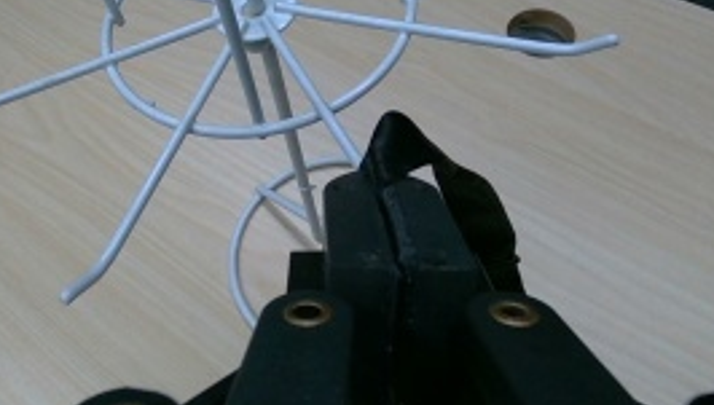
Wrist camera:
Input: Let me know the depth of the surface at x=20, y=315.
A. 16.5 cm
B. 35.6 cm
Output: B
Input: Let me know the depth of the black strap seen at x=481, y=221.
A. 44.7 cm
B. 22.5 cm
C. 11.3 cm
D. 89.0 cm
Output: C
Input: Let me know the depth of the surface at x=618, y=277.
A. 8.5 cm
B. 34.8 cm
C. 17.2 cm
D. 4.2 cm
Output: B
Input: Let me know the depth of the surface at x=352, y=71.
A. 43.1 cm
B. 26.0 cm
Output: A
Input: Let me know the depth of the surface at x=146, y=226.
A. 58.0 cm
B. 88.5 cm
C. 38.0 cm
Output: C
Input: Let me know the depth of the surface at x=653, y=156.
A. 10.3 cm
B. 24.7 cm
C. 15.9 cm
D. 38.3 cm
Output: D
